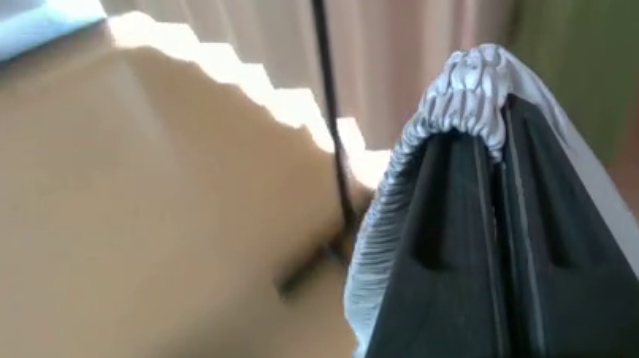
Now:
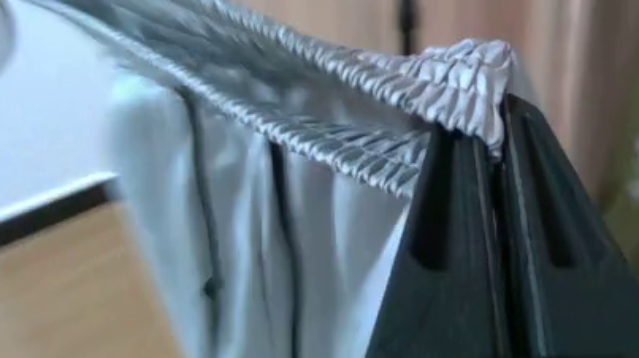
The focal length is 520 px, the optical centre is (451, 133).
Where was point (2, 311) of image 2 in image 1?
out of view
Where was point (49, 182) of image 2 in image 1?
out of view
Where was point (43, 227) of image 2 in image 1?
out of view
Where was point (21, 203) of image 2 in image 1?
out of view
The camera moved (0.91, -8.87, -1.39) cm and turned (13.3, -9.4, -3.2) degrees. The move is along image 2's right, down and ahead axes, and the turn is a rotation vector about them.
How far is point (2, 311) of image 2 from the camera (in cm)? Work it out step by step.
Match in image 1: out of view, so can't triangulate
Estimated depth ~ 134.2 cm
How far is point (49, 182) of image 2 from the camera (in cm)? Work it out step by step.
Match in image 1: out of view, so can't triangulate
Estimated depth ~ 166.0 cm
